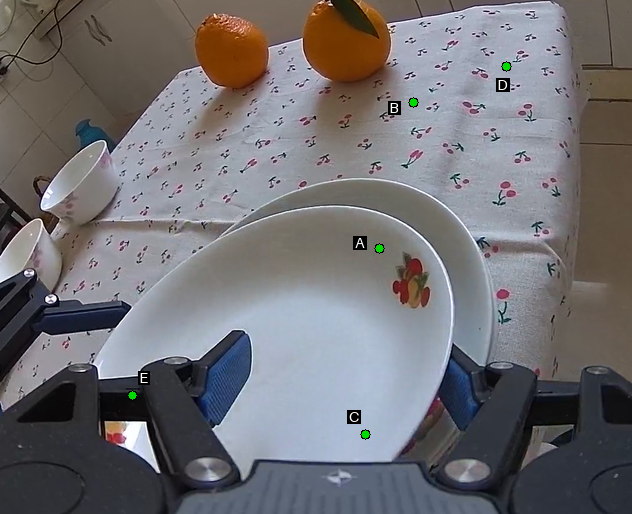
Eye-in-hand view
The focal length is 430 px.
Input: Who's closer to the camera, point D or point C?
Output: Point C.
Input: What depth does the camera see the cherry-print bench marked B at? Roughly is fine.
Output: Roughly 329 millimeters.
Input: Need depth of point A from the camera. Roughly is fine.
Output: Roughly 168 millimeters.
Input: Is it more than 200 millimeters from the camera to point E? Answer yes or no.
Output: No.
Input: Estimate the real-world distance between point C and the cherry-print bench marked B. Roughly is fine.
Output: Roughly 271 millimeters.
